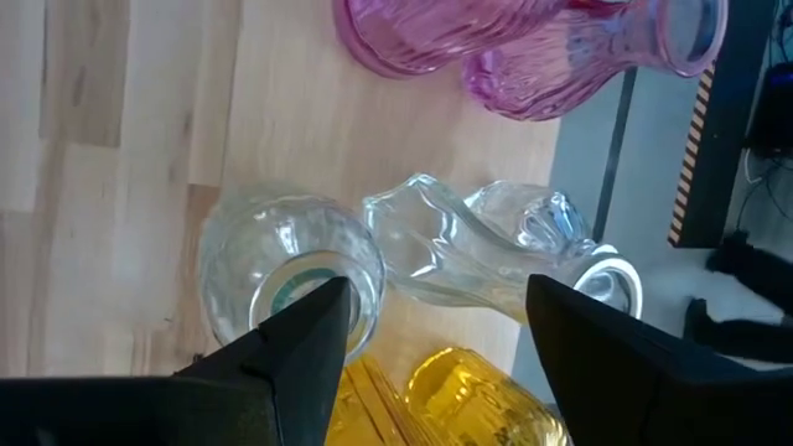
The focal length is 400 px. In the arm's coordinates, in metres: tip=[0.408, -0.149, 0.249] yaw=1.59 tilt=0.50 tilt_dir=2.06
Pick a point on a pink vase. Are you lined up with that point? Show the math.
Pink vase: pixel (533, 78)
Going straight down, the gripper lands at: (283, 206)
Gap right in the image ≈ 0.077 m
Gap up in the image ≈ 0.073 m
Image right, in the arm's axes = (cos(yaw), sin(yaw)) = (cos(1.59), sin(1.59)) = (-0.019, 1.000)
Image up, in the arm's axes = (-sin(yaw), cos(yaw)) = (-1.000, -0.019)
Move = gap right · image right + gap up · image up = 0.077 · (-0.019, 1.000) + 0.073 · (-1.000, -0.019) = (-0.074, 0.076) m
New position = tip + move = (0.408, -0.149) + (-0.074, 0.076) = (0.334, -0.073) m
Distance to move = √((-0.074)² + 0.076²) = 0.106 m
Lined up (within 0.02 m)? 0.106 ≥ 0.02, so no
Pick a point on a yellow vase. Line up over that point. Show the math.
Yellow vase: pixel (466, 400)
Going straight down, the gripper lands at: (283, 206)
Gap right in the image ≈ 0.066 m
Gap up in the image ≈ -0.095 m
Image right, in the arm's axes = (cos(yaw), sin(yaw)) = (cos(1.59), sin(1.59)) = (-0.019, 1.000)
Image up, in the arm's axes = (-sin(yaw), cos(yaw)) = (-1.000, -0.019)
Move = gap right · image right + gap up · image up = 0.066 · (-0.019, 1.000) + (-0.095) · (-1.000, -0.019) = (0.094, 0.068) m
New position = tip + move = (0.408, -0.149) + (0.094, 0.068) = (0.502, -0.081) m
Distance to move = √(0.094² + 0.068²) = 0.116 m
Already lined up (within 0.02 m)? 0.116 ≥ 0.02, so no
